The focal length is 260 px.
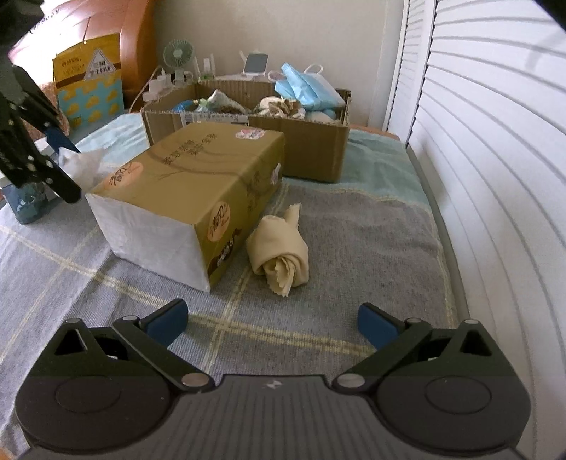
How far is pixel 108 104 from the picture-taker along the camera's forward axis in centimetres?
68.9

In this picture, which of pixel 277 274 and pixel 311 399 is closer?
pixel 311 399

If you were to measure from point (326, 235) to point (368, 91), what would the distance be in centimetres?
83.2

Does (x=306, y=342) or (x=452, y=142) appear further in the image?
(x=452, y=142)

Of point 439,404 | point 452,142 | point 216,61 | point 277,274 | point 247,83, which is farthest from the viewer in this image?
point 216,61

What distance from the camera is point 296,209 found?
0.184 meters

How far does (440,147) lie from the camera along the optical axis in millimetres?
262

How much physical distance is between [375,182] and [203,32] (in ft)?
3.086

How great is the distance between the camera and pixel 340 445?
3.4 centimetres

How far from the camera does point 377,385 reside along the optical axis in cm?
5.2

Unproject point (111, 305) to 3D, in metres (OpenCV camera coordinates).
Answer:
(-0.109, 0.042, 0.150)

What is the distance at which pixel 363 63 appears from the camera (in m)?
0.701

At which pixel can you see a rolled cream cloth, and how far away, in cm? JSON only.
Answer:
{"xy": [281, 253], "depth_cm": 15.0}

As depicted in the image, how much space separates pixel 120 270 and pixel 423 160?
38.8 centimetres

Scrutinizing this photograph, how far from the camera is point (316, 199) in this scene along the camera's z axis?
0.231m

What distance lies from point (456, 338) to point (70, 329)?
124mm

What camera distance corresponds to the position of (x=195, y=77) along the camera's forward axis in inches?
29.71

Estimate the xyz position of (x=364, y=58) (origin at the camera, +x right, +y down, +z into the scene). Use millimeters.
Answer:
(305, -622, 690)
